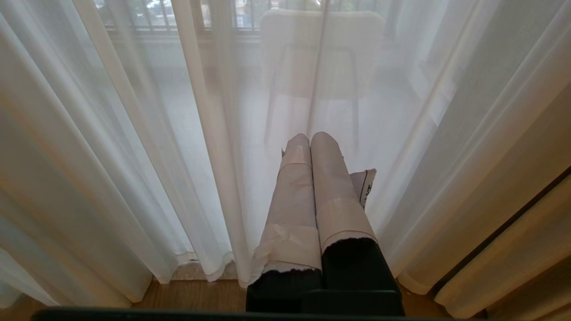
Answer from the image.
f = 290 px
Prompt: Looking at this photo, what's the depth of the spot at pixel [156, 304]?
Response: approximately 38.6 in

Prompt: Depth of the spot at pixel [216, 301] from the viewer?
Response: approximately 39.2 in

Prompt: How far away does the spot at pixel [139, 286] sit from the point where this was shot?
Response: approximately 36.5 in

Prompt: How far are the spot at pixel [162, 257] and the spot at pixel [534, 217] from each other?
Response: approximately 40.0 in

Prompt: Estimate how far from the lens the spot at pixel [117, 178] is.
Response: approximately 26.4 in

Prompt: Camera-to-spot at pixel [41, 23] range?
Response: approximately 17.2 in

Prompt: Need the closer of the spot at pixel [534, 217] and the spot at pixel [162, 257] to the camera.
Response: the spot at pixel [534, 217]

